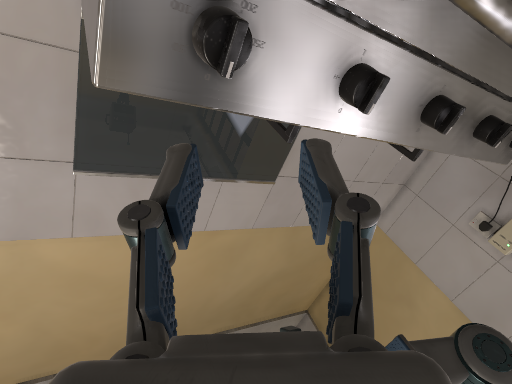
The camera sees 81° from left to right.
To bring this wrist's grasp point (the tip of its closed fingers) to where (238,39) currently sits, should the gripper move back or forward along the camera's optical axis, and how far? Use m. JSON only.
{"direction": "forward", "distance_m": 0.050}

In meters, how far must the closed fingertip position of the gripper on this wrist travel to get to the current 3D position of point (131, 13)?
0.134

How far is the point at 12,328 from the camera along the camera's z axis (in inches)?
48.21

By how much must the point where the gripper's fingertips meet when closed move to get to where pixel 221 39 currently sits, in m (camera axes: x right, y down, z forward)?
(-0.019, -0.092, 0.056)

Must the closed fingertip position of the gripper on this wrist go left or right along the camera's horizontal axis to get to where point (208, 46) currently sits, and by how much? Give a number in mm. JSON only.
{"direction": "left", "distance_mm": 28}

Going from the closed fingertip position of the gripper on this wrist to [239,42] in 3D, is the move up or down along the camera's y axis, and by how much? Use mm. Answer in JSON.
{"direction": "up", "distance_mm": 88}

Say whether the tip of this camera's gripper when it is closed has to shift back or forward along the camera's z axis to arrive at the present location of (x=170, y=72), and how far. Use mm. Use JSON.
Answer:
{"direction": "forward", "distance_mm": 77}

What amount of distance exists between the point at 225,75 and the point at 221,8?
0.138 feet

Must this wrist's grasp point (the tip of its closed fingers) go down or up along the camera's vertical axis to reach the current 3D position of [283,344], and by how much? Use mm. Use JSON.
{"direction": "down", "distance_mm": 36}

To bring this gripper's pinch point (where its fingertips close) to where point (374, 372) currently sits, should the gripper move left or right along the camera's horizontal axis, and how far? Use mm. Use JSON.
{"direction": "right", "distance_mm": 23}

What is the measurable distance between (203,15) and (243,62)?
0.124ft

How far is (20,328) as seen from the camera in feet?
4.080

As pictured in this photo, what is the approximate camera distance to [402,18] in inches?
10.23

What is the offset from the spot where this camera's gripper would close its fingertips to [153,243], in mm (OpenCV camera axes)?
(-29, 22, -44)

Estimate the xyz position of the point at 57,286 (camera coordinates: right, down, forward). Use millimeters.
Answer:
(-784, 373, 1182)

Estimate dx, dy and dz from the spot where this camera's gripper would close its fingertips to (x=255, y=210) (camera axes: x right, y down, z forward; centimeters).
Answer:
(0.0, 9.2, 124.9)

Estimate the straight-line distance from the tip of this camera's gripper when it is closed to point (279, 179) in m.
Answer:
1.187

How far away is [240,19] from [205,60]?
0.115ft

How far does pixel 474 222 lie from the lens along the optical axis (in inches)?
58.58

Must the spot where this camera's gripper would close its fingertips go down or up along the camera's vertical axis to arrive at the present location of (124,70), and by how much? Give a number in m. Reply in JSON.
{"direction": "up", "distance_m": 0.075}
